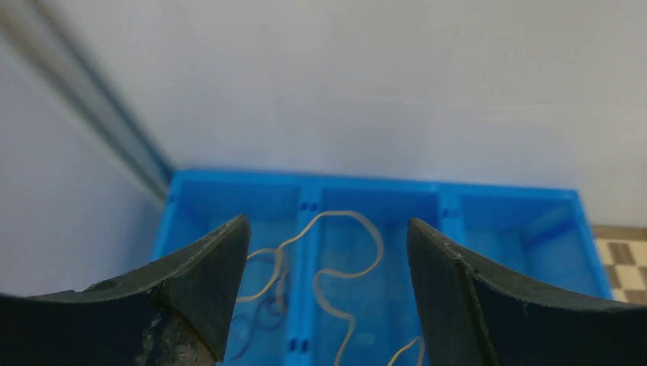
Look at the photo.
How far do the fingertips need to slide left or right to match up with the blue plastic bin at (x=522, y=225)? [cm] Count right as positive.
+25.5

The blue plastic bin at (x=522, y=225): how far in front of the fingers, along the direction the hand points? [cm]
15.2

